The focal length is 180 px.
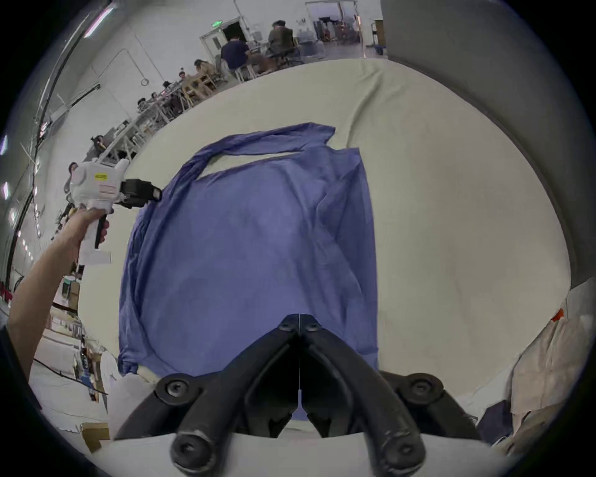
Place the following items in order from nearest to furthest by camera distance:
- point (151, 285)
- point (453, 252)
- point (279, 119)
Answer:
point (453, 252) < point (151, 285) < point (279, 119)

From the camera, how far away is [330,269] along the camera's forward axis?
0.680 feet

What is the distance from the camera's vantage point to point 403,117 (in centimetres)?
29.4

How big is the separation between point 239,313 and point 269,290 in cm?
5.3

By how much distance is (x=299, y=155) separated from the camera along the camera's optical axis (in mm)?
295

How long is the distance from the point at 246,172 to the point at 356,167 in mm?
204

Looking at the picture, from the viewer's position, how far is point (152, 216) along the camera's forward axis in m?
0.347

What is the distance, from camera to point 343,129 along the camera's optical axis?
30.9cm

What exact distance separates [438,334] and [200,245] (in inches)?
14.36

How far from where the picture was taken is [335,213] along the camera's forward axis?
0.235 metres

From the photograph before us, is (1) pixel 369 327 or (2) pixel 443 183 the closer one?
(1) pixel 369 327

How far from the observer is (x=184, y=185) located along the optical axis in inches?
13.84

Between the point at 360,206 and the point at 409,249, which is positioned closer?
the point at 409,249

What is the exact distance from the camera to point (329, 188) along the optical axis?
0.831 ft

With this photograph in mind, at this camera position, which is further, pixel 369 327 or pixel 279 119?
pixel 279 119

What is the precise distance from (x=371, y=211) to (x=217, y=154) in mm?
382

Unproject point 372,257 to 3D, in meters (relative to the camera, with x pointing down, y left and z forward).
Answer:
(0.023, -0.091, 0.201)

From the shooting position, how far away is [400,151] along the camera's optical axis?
25.2 cm

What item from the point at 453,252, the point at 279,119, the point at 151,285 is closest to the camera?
the point at 453,252

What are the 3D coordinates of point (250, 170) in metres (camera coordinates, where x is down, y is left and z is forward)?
(-0.133, 0.093, 0.318)

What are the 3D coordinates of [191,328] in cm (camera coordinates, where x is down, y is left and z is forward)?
(13.7, 16.1, 21.5)

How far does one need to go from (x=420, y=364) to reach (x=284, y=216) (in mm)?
261

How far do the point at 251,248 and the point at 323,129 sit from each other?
0.919ft
